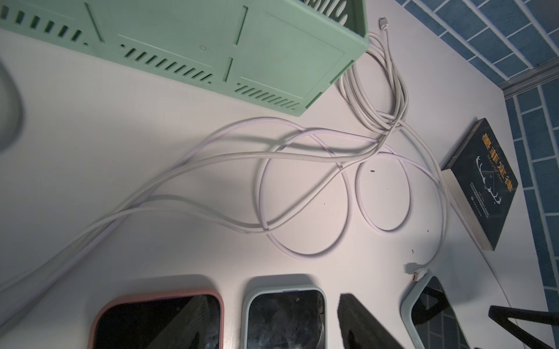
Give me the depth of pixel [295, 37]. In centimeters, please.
12.0
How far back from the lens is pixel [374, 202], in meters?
0.232
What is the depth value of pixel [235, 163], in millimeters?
167
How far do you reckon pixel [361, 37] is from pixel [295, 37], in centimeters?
4.3
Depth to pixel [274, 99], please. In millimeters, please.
177
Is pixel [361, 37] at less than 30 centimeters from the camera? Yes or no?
Yes
